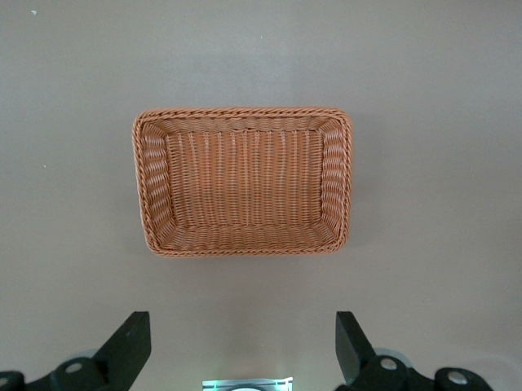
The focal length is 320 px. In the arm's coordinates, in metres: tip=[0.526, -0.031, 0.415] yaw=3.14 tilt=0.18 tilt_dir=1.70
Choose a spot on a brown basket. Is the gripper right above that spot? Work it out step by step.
Brown basket: pixel (238, 181)
Going straight down, the gripper lands at: (251, 171)
Offset right in the image ≈ -0.024 m
Offset up in the image ≈ -0.017 m
Image right, in the arm's axes = (cos(yaw), sin(yaw)) = (cos(3.14), sin(3.14)) = (-1.000, 0.002)
Image up, in the arm's axes = (-sin(yaw), cos(yaw)) = (-0.002, -1.000)
Move = offset right × image right + offset up × image up = -0.024 × (-1.000, 0.002) + (-0.017) × (-0.002, -1.000) = (0.024, 0.017) m
Target = tip + move = (0.526, -0.031) + (0.024, 0.017) = (0.550, -0.014) m
Length of the move = √(0.024² + 0.017²) = 0.029 m
Lined up (within 0.02 m)? 0.029 ≥ 0.02, so no
